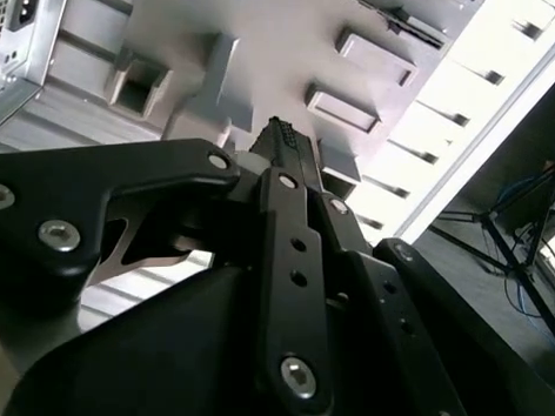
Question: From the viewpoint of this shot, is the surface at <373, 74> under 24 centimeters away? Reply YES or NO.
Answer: NO

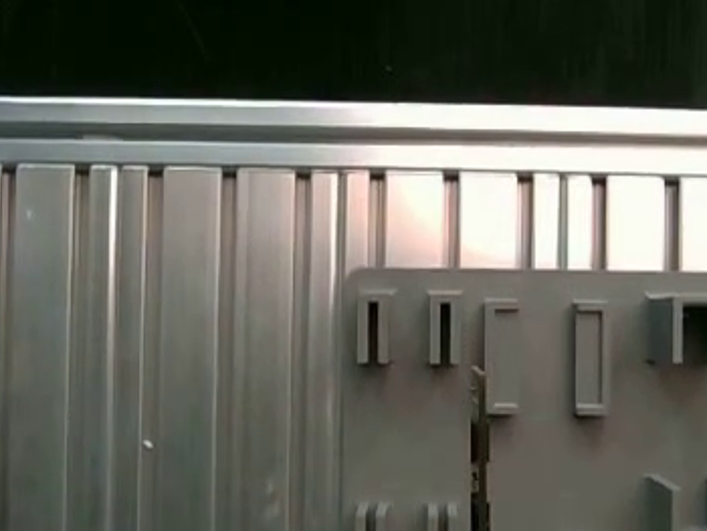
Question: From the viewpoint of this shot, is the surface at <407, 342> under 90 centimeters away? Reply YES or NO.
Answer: YES

